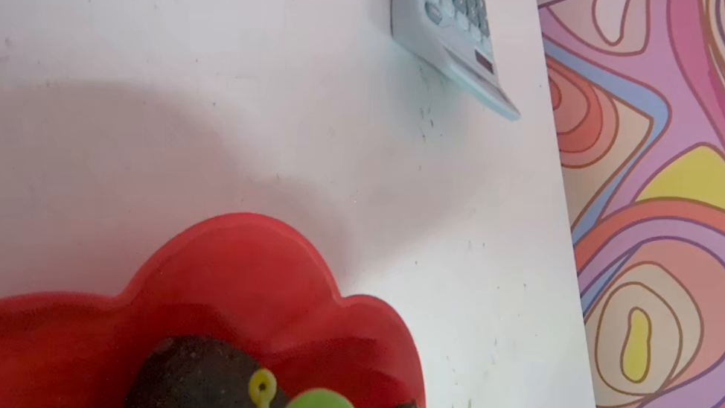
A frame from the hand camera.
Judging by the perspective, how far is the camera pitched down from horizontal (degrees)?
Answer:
36 deg.
